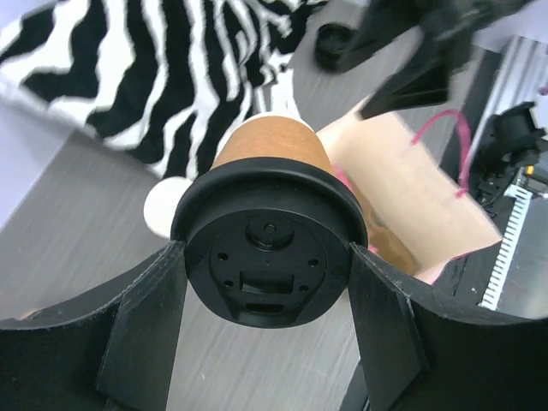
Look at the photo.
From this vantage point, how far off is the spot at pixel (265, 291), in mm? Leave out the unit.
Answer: 151
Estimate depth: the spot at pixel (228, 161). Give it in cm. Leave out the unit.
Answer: 14.6
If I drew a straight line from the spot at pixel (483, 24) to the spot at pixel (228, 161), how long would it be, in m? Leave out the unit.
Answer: 0.235
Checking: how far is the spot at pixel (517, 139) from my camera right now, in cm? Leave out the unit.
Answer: 50.5
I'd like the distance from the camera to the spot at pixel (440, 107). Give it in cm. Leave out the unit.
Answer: 67.7
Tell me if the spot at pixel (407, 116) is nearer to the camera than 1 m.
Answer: Yes.
